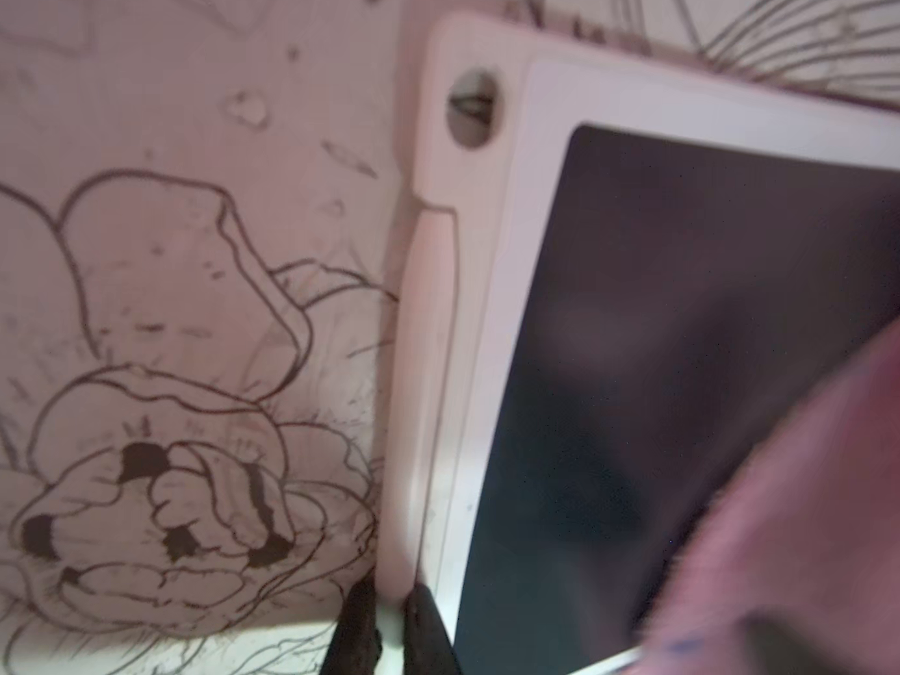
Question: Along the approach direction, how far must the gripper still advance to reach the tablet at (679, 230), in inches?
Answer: 0.5 inches

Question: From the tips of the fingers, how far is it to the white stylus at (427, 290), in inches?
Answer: 2.7 inches

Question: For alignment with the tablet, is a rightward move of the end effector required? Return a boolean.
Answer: true

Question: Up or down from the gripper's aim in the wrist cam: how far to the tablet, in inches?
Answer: up: 2.9 inches

